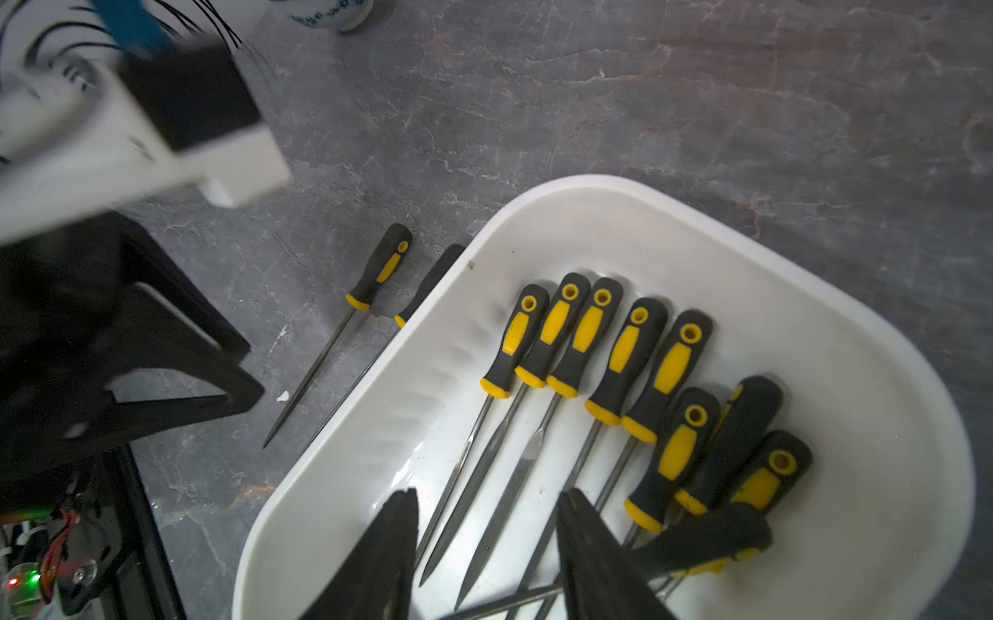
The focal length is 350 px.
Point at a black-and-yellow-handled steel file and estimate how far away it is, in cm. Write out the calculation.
Position in the image: (394, 244)
Opposite edges: (283, 424), (405, 226)
Apparent size = √((405 − 283)² + (424 − 226)²) = 233 px
Real size ≈ 15.7 cm
Depth = focal length × real size / apparent size = 350 × 15.7 / 233 = 23.6 cm
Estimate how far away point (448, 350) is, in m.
0.181
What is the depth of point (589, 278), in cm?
19.3
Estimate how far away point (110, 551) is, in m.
0.256
